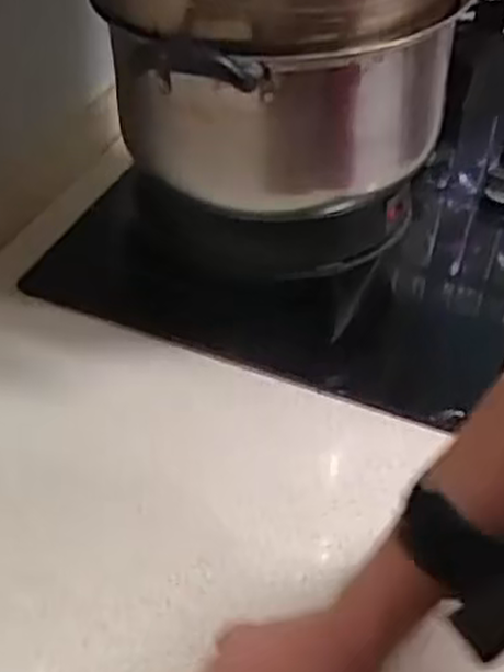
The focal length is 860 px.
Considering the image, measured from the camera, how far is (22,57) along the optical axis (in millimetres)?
811

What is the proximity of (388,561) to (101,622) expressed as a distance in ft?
0.706

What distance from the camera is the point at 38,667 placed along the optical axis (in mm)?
550

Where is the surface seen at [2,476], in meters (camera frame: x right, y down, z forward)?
(-0.193, 0.110, 0.662)

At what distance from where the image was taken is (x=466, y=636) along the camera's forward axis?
0.447 m

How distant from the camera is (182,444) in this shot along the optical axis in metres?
0.694

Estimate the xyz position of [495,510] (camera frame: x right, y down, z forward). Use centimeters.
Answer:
(13.3, 9.6, 46.5)

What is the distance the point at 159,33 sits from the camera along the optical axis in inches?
24.43

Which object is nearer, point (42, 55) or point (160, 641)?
point (160, 641)

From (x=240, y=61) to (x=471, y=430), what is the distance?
291 millimetres

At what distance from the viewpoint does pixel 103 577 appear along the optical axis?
600 mm

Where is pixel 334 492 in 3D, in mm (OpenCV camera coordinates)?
(65, 125, 671)

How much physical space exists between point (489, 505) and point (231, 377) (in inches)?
12.40

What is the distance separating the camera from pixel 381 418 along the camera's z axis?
28.21 inches

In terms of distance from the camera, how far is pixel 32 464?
2.209ft

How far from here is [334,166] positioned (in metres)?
0.711

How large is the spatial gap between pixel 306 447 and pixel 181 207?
0.220 m

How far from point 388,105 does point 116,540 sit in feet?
1.250

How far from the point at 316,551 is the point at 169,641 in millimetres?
124
